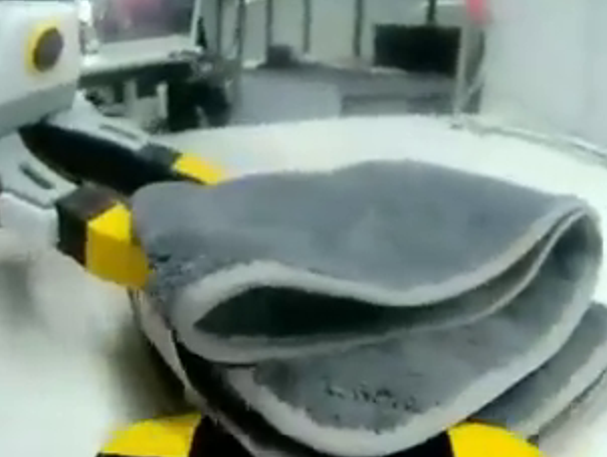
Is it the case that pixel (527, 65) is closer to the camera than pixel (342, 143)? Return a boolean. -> False
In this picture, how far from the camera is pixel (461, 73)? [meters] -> About 2.58 m
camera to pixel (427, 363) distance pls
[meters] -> About 0.10 m
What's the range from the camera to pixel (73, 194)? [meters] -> About 0.17 m
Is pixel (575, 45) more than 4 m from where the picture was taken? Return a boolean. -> False
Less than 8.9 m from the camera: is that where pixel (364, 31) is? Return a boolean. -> True
